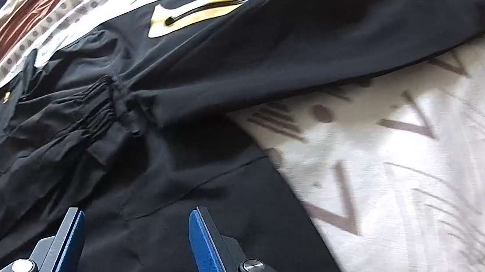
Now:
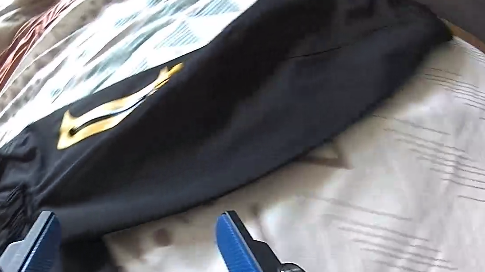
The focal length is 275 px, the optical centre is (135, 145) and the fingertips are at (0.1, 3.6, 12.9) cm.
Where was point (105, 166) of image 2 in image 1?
[225, 46]
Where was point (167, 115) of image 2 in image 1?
[294, 7]
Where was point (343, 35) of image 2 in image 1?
out of view
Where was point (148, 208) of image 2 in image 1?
[295, 81]
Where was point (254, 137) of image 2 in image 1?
[394, 32]
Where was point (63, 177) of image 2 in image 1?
[163, 60]
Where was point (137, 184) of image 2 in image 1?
[274, 61]
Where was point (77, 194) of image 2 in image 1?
[188, 74]
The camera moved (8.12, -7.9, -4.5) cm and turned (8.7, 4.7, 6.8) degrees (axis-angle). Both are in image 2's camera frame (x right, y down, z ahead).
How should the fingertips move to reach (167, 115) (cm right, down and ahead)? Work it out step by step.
Same point in image 1: (294, 7)
Lens distortion: too large to triangulate
Depth ~ 23.4 cm
Right of the camera = (x - centre x) * depth / focal length = (167 - 135) * 23.4 / 275 = 2.7 cm
Down from the camera = (y - centre y) * depth / focal length = (115 - 145) * 23.4 / 275 = -2.6 cm
Offset = (right, down, depth) - fingertips = (2.7, -2.6, 23.4) - (0.1, 3.6, 12.9) = (2.6, -6.2, 10.5) cm
Would closing now pinch that exact spot? no
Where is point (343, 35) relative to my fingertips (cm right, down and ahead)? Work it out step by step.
Same point in image 1: out of view, so can't triangulate
Depth ~ 18.3 cm
Right of the camera ~ 19.2 cm
Down from the camera ~ -10.2 cm
Offset = (right, down, depth) - fingertips = (19.2, -10.2, 18.3) - (0.1, 3.6, 12.9) = (19.1, -13.8, 5.4) cm
Would closing now pinch that exact spot? no
